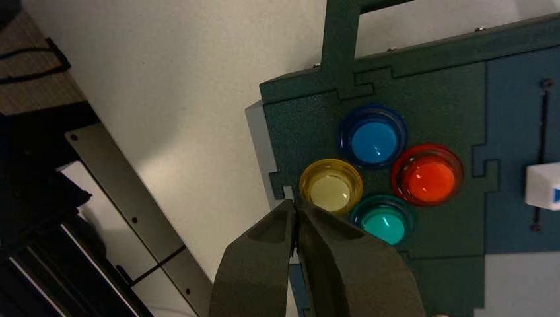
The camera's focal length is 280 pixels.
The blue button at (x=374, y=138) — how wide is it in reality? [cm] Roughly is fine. 2 cm
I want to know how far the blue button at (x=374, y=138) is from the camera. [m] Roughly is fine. 0.13 m
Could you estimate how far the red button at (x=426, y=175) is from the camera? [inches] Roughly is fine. 5 in
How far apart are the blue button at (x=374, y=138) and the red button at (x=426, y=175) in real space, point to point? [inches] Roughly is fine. 1 in
